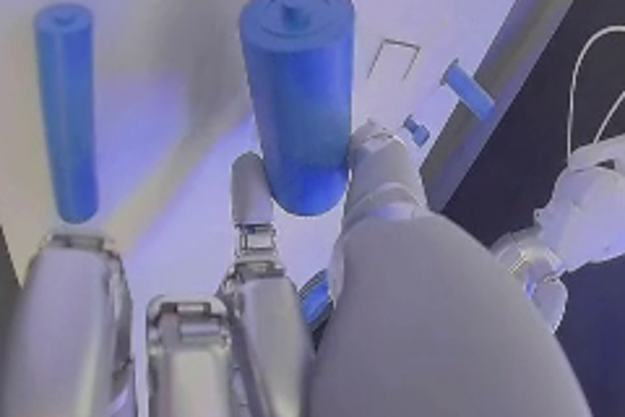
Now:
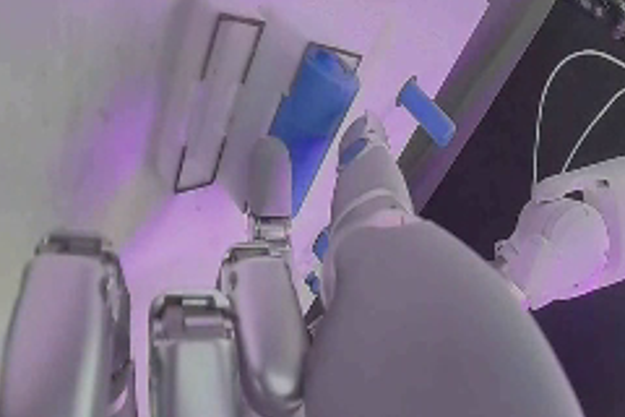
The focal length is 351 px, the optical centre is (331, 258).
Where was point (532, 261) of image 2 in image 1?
[565, 228]
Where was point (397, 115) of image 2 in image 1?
[441, 93]
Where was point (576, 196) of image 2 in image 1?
[608, 165]
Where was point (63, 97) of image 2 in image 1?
[210, 77]
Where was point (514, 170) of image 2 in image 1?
[549, 140]
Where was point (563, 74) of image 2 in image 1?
[594, 49]
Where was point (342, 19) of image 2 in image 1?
[401, 15]
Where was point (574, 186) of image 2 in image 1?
[606, 155]
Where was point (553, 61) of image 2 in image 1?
[584, 36]
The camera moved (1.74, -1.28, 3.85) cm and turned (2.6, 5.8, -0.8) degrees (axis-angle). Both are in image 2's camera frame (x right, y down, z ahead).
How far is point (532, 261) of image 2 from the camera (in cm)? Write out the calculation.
Same point in image 1: (565, 228)
Lens distortion: too large to triangulate
Depth by eye: about 35.0 cm
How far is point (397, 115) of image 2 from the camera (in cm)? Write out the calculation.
Same point in image 1: (441, 93)
Lens distortion: too large to triangulate
Depth by eye: about 26.7 cm
